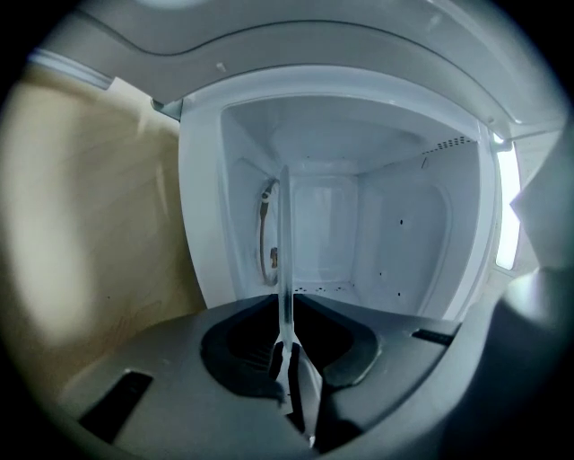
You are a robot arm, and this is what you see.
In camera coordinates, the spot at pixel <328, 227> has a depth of 36 centimeters.
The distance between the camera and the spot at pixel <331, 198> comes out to 34 centimeters.
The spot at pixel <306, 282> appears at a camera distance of 40 centimeters.
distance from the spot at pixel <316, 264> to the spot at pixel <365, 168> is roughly 28 centimeters
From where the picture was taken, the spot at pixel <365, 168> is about 26 centimeters away.
